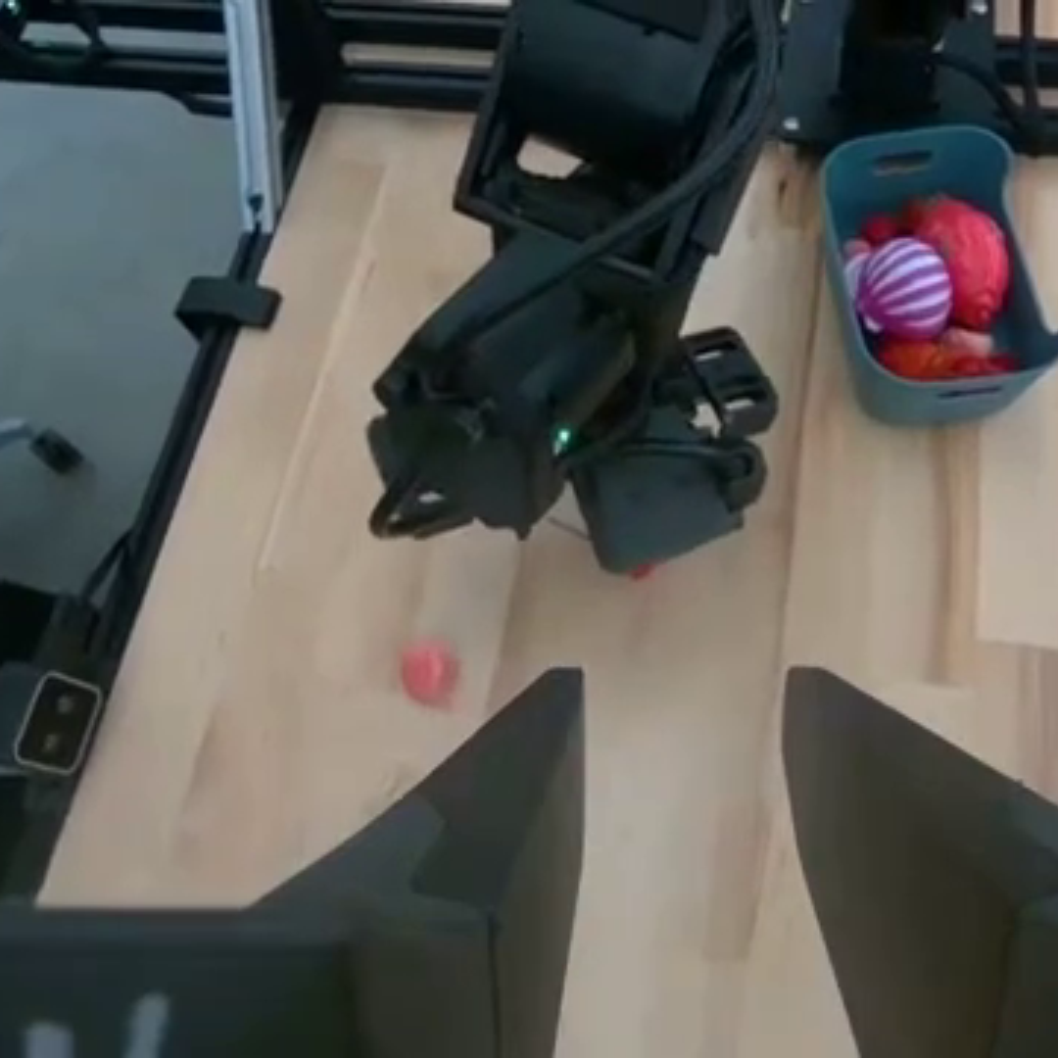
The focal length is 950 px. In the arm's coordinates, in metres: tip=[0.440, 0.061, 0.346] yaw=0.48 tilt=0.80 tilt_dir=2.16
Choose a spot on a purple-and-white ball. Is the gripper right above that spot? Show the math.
Purple-and-white ball: at (903, 286)
Going straight down, the gripper lands at: (712, 902)
Error right in the picture ~ 0.108 m
Error up in the picture ~ 0.289 m
Picture right, in the arm's axes = (cos(yaw), sin(yaw)) = (cos(0.48), sin(0.48)) = (0.887, 0.462)
Picture up, in the arm's axes = (-sin(yaw), cos(yaw)) = (-0.462, 0.887)
Move = error right * picture right + error up * picture up = 0.108 * (0.887, 0.462) + 0.289 * (-0.462, 0.887) = (-0.038, 0.306) m
New position = tip + move = (0.440, 0.061) + (-0.038, 0.306) = (0.402, 0.367) m
Length of the move = sqrt((-0.038)**2 + 0.306**2) = 0.308 m
Lined up (within 0.02 m)? 0.308 >= 0.02, so no
